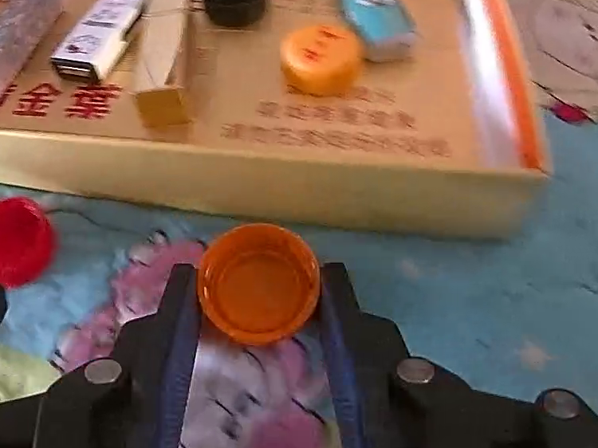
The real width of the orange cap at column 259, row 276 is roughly 2.9 cm.
